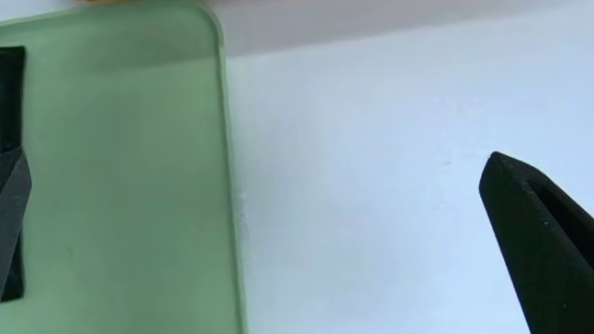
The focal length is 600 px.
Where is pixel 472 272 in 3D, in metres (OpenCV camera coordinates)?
(0.095, 0.059, 0.345)

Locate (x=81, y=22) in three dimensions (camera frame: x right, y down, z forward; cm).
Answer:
(-14.3, -9.6, 38.1)

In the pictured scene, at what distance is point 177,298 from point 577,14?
0.931 ft

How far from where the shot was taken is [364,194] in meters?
0.36

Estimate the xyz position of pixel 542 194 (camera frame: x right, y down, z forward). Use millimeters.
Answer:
(42, 5, 111)

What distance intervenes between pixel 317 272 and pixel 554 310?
0.832 feet

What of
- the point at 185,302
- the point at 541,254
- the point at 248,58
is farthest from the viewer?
the point at 248,58

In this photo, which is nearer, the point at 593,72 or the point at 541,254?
the point at 541,254

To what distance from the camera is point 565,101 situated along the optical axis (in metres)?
0.36

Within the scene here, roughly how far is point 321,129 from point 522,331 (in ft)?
0.51

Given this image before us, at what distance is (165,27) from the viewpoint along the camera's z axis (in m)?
0.38

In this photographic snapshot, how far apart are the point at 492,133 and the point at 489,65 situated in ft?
0.13

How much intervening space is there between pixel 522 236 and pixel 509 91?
0.27 meters

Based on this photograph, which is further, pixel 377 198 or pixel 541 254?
pixel 377 198

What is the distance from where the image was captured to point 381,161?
36.0 centimetres

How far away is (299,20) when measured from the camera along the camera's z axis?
0.38 meters

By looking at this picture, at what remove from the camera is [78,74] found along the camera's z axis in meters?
0.38

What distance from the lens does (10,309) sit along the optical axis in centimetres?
34.5

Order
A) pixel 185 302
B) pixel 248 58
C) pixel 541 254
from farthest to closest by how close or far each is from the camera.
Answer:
pixel 248 58, pixel 185 302, pixel 541 254

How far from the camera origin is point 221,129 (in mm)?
365

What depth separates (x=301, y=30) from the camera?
0.38m

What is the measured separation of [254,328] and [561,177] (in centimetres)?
19.0
